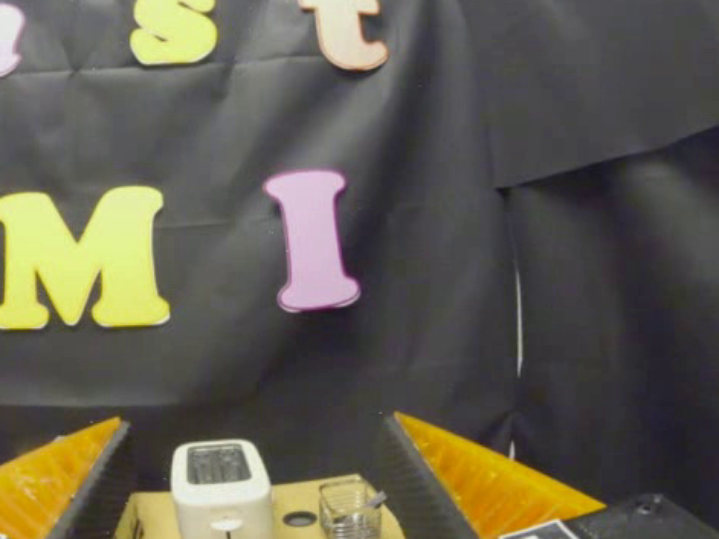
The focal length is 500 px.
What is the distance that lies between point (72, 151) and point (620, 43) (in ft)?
3.575

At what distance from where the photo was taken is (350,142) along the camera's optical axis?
3.300 ft

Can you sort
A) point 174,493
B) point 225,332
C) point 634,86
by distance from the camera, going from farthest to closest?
point 225,332 → point 634,86 → point 174,493

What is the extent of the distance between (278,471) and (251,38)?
1.074 m

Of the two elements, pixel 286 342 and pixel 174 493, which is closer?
pixel 174 493

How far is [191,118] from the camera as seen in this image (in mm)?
935

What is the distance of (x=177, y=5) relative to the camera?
0.920m

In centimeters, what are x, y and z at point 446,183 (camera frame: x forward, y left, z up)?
(107.0, -19.9, 21.0)

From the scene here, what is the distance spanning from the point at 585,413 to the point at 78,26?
142.1 centimetres

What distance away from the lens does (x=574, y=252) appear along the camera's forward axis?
0.910 metres

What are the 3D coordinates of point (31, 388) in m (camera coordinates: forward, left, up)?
(0.773, 0.618, -0.282)

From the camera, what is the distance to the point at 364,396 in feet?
3.283

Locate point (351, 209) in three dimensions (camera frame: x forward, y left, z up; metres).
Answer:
(1.001, 0.014, 0.137)

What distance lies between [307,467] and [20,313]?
68.9cm

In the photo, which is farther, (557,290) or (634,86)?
(557,290)

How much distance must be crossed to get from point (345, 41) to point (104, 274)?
796mm

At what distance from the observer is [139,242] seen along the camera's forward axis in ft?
2.896

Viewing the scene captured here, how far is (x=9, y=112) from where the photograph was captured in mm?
782

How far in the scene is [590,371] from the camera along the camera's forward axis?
0.870 m

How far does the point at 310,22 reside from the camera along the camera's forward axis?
101.5 cm

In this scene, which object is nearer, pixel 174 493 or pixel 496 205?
pixel 174 493

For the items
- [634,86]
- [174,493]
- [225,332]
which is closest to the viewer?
[174,493]

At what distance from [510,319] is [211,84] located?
885 millimetres
